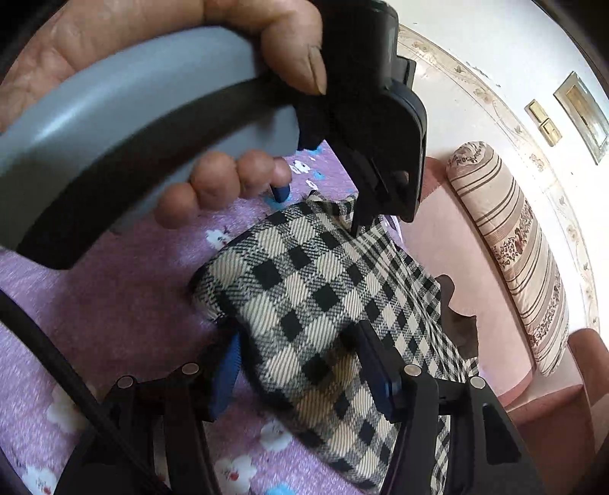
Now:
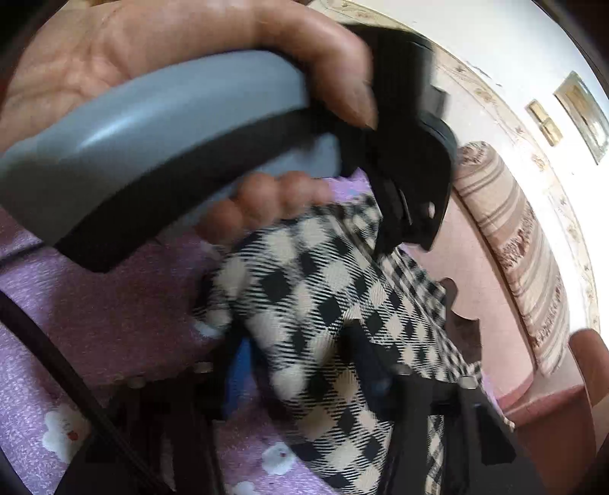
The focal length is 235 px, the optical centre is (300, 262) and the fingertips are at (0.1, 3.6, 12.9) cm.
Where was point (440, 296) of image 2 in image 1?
[435, 291]
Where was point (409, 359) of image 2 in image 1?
[402, 349]
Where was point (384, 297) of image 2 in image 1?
[378, 288]
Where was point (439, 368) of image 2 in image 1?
[431, 359]
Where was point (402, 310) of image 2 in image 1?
[395, 301]
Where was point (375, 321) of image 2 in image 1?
[372, 310]
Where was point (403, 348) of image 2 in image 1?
[396, 338]
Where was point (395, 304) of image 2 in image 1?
[389, 294]
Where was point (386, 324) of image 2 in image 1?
[382, 313]
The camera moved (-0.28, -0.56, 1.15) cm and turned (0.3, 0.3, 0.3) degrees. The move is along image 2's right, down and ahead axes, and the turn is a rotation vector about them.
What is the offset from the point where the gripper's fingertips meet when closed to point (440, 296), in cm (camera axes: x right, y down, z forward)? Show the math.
In image 1: (435, 291)
Lens distortion: too large to triangulate
Depth: about 29.8 cm
Right of the camera: about 20.5 cm
Down from the camera: about 4.9 cm
Offset = (right, down, depth) - fingertips = (20.5, 4.9, 29.8) - (0.1, 3.6, 12.9) = (20.4, 1.3, 16.9) cm
Between the fingers? no
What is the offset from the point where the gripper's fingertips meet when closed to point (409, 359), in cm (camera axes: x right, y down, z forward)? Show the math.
In image 1: (402, 349)
Lens distortion: too large to triangulate
Depth: about 13.4 cm
Right of the camera: about 7.3 cm
Down from the camera: about 6.4 cm
Offset = (right, down, depth) - fingertips = (7.3, 6.4, 13.4) - (0.1, 3.6, 12.9) = (7.2, 2.8, 0.5) cm
Between the fingers? no
